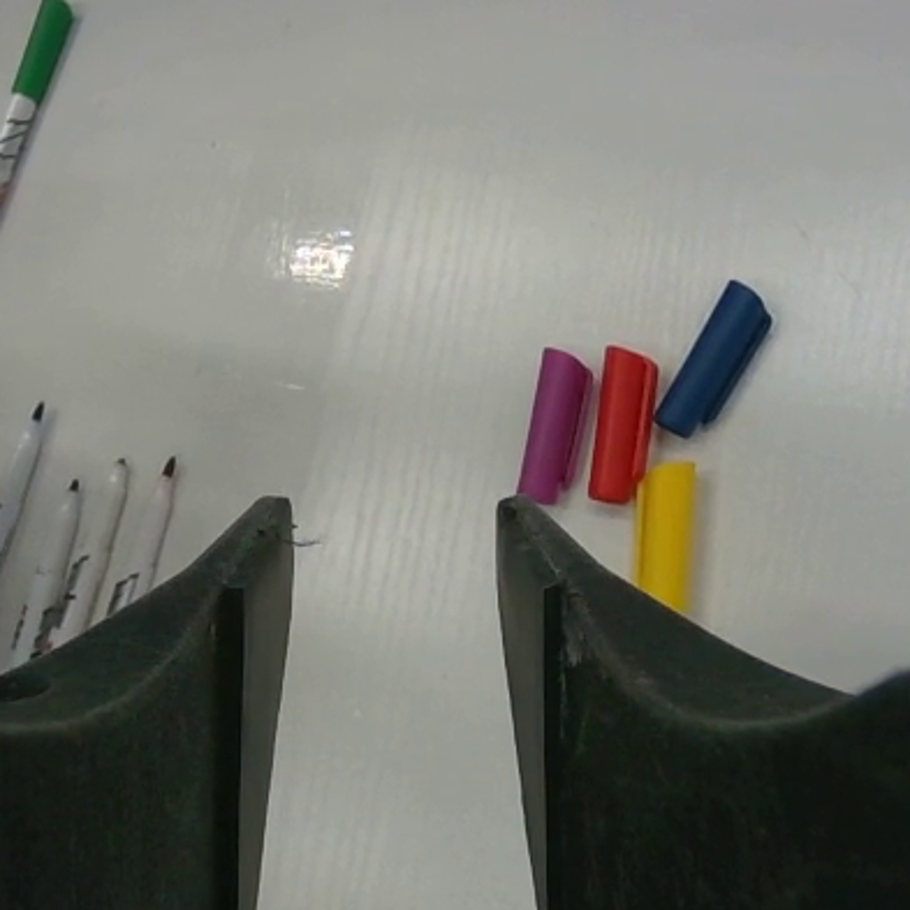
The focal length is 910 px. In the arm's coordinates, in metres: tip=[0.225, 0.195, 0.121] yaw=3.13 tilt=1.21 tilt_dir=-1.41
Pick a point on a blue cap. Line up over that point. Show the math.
Blue cap: at (737, 327)
Going straight down, the gripper lands at: (557, 582)
Gap right in the picture ≈ 0.052 m
Gap up in the picture ≈ 0.061 m
Picture right, in the arm's axes = (cos(yaw), sin(yaw)) = (cos(3.13), sin(3.13)) = (-1.000, 0.012)
Picture up, in the arm's axes = (-sin(yaw), cos(yaw)) = (-0.012, -1.000)
Move = gap right × picture right + gap up × picture up = 0.052 × (-1.000, 0.012) + 0.061 × (-0.012, -1.000) = (-0.053, -0.060) m
Target = tip + move = (0.225, 0.195) + (-0.053, -0.060) = (0.172, 0.135) m
Distance to move = √((-0.053)² + (-0.060)²) = 0.080 m
Lined up before the move (within 0.02 m)? 0.080 ≥ 0.02, so no
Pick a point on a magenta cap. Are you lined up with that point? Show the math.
Magenta cap: at (561, 397)
Going straight down, the gripper lands at: (557, 582)
Gap right in the picture ≈ 0.005 m
Gap up in the picture ≈ 0.048 m
Picture right, in the arm's axes = (cos(yaw), sin(yaw)) = (cos(3.13), sin(3.13)) = (-1.000, 0.012)
Picture up, in the arm's axes = (-sin(yaw), cos(yaw)) = (-0.012, -1.000)
Move = gap right × picture right + gap up × picture up = 0.005 × (-1.000, 0.012) + 0.048 × (-0.012, -1.000) = (-0.006, -0.048) m
Target = tip + move = (0.225, 0.195) + (-0.006, -0.048) = (0.219, 0.147) m
Distance to move = √((-0.006)² + (-0.048)²) = 0.048 m
Lined up (within 0.02 m)? 0.048 ≥ 0.02, so no
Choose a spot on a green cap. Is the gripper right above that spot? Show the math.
Green cap: at (52, 24)
Going straight down, the gripper lands at: (557, 582)
Gap right in the picture ≈ -0.188 m
Gap up in the picture ≈ 0.225 m
Picture right, in the arm's axes = (cos(yaw), sin(yaw)) = (cos(3.13), sin(3.13)) = (-1.000, 0.012)
Picture up, in the arm's axes = (-sin(yaw), cos(yaw)) = (-0.012, -1.000)
Move = gap right × picture right + gap up × picture up = -0.188 × (-1.000, 0.012) + 0.225 × (-0.012, -1.000) = (0.185, -0.227) m
Target = tip + move = (0.225, 0.195) + (0.185, -0.227) = (0.410, -0.032) m
Distance to move = √(0.185² + (-0.227)²) = 0.293 m
Lined up (within 0.02 m)? 0.293 ≥ 0.02, so no
